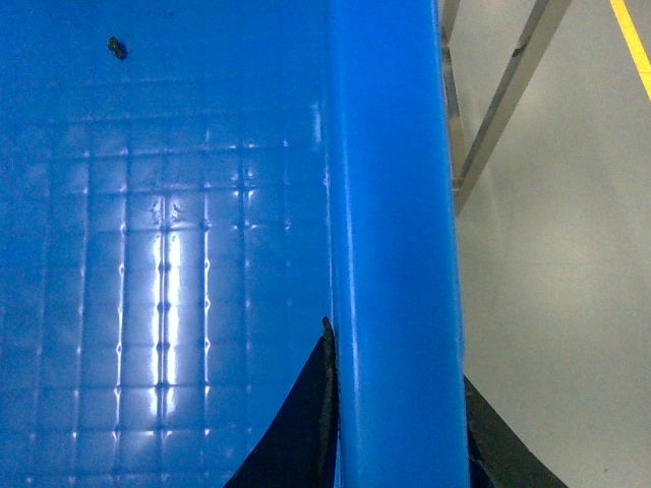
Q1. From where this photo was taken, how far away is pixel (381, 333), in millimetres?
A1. 63 mm

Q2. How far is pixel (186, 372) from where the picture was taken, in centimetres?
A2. 20.2 cm

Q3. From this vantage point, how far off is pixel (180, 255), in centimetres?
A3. 21.3 cm

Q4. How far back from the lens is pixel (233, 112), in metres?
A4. 0.221 m

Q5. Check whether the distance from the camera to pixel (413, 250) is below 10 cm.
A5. Yes

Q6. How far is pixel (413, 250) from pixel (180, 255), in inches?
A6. 7.0 in

